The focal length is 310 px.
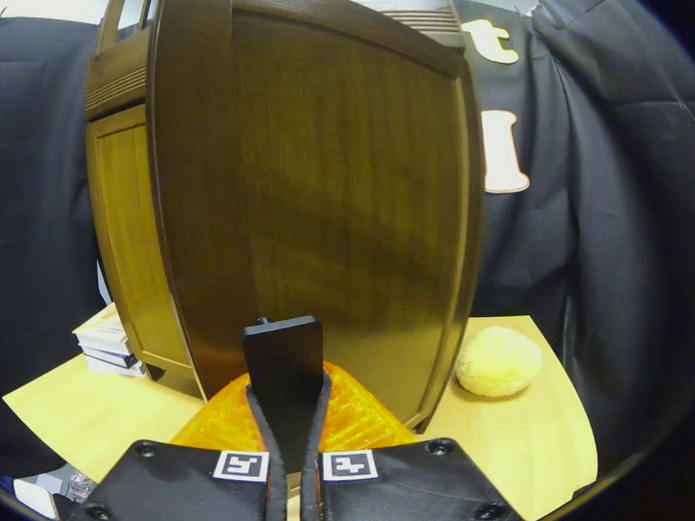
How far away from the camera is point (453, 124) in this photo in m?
0.237

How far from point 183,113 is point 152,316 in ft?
1.503

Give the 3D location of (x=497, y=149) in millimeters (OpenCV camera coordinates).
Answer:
(504, -386, 842)

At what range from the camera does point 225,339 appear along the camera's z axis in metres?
0.139

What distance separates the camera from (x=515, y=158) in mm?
838

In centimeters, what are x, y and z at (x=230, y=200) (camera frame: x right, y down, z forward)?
(-5.2, -3.0, 12.6)

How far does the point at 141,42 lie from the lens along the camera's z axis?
24.8 centimetres

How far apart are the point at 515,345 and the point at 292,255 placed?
51.0 cm

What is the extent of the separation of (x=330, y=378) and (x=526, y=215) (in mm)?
987

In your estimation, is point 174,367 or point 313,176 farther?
point 174,367

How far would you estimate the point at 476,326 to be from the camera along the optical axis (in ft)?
2.506

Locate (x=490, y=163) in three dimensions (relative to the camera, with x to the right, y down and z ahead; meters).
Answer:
(0.473, -0.335, 0.860)

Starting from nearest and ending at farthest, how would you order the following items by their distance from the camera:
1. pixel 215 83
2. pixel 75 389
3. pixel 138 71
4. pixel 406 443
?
pixel 406 443, pixel 215 83, pixel 138 71, pixel 75 389

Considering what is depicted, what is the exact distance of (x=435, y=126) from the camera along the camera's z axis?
220 mm

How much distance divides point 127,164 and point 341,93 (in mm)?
351

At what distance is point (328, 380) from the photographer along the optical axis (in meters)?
0.123

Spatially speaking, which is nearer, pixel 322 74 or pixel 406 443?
pixel 406 443

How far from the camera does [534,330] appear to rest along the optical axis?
0.710 m

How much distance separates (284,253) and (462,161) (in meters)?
0.198

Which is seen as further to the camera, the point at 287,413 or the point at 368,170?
the point at 368,170

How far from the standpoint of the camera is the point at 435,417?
473 millimetres

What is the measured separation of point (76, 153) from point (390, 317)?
1279 millimetres

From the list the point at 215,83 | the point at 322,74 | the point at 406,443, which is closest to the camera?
the point at 406,443
